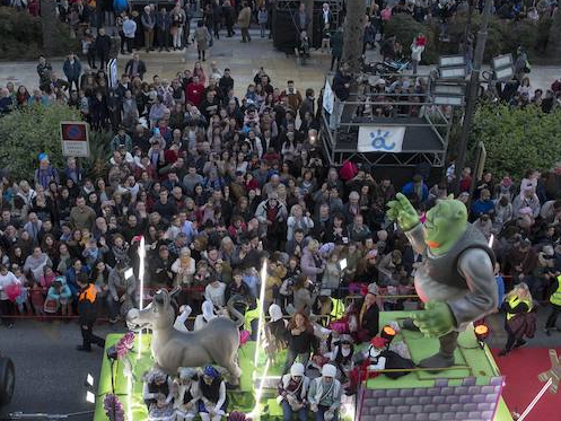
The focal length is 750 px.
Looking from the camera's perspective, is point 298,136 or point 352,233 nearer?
point 352,233

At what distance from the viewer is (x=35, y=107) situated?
741 inches

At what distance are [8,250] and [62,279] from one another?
1.49m

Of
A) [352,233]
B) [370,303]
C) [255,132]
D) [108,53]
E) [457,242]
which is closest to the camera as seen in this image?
[457,242]

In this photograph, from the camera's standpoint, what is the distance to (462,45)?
27.2m

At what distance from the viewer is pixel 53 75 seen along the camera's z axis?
23.9 m

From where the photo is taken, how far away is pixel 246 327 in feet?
40.9

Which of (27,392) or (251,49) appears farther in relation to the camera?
(251,49)

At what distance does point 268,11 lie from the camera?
103 feet

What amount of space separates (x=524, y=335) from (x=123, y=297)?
7.09m

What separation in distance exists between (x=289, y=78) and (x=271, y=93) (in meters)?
5.84

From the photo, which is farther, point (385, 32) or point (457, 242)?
point (385, 32)

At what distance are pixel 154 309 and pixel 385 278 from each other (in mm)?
5241

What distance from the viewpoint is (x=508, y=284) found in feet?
48.4

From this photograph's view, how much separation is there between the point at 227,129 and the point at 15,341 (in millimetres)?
7391

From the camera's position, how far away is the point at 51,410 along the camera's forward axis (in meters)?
11.9

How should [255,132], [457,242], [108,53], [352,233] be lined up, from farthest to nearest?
[108,53]
[255,132]
[352,233]
[457,242]

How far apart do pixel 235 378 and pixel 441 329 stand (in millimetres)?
3064

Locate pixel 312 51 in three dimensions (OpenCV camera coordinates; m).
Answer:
(1.22, -6.24, 29.48)

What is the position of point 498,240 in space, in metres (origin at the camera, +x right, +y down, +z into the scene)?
(4.20, 0.58, 15.02)

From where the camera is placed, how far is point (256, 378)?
11.2 meters

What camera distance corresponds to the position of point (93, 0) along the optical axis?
93.0ft

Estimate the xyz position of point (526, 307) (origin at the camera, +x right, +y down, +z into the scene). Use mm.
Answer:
(4113, 1625, 13096)
